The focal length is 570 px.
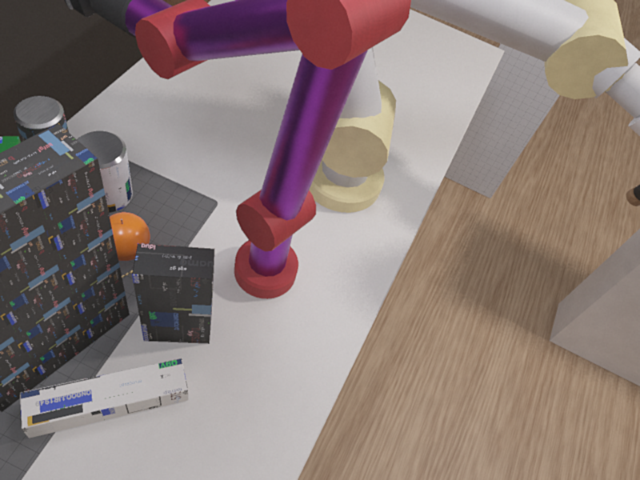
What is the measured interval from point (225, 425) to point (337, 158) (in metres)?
0.419

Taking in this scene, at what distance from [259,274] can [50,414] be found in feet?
1.048

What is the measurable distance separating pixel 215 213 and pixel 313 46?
1.602 feet

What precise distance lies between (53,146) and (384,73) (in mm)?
815

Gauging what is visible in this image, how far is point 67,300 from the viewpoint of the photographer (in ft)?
2.148

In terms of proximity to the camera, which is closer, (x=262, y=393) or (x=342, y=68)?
(x=342, y=68)

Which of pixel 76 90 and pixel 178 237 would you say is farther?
pixel 76 90

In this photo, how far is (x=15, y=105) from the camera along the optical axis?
136.8 cm

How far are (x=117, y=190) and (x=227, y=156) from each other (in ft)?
0.706

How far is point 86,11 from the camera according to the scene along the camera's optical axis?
0.739 meters

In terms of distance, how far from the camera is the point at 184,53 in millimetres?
663

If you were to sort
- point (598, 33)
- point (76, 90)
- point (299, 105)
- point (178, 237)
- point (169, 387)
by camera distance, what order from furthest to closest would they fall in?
point (76, 90)
point (178, 237)
point (598, 33)
point (169, 387)
point (299, 105)

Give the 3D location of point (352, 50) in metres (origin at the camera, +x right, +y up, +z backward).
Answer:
(0.026, 0.151, -0.457)

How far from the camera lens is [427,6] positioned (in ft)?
2.385

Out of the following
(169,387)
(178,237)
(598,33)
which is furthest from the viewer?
(178,237)

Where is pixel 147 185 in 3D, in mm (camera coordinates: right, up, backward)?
(-280, 89, -933)

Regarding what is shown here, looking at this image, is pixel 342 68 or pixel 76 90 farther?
pixel 76 90

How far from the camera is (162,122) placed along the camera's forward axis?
1.019 metres

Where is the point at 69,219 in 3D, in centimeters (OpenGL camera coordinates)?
(-24.7, 2.0, -56.5)

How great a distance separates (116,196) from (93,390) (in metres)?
0.299

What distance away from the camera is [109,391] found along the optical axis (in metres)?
0.699

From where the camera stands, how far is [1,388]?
2.180 feet

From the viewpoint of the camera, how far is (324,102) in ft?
1.780
